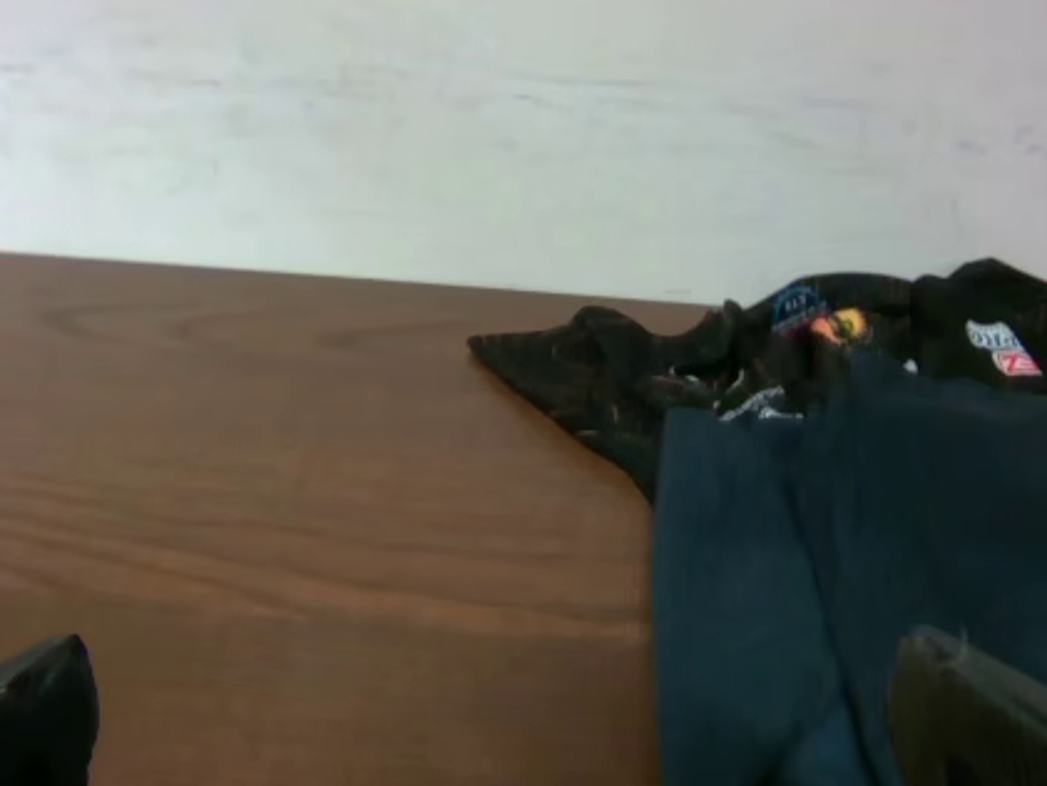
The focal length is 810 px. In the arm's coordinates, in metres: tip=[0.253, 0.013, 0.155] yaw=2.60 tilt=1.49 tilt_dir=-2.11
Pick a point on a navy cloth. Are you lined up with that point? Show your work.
Navy cloth: pixel (747, 620)
Spot straight below the gripper: below the image
Gap right in the image ≈ 0.095 m
Gap up in the image ≈ 0.151 m
Image right, in the arm's axes = (cos(yaw), sin(yaw)) = (cos(2.60), sin(2.60)) = (-0.857, 0.516)
Image up, in the arm's axes = (-sin(yaw), cos(yaw)) = (-0.516, -0.857)
Move = gap right · image right + gap up · image up = 0.095 · (-0.857, 0.516) + 0.151 · (-0.516, -0.857) = (-0.159, -0.080) m
Goal = tip + move = (0.253, 0.013) + (-0.159, -0.080) = (0.094, -0.067) m
Length of the move = √((-0.159)² + (-0.080)²) = 0.178 m
Lined up (within 0.02 m)? 0.178 ≥ 0.02, so no
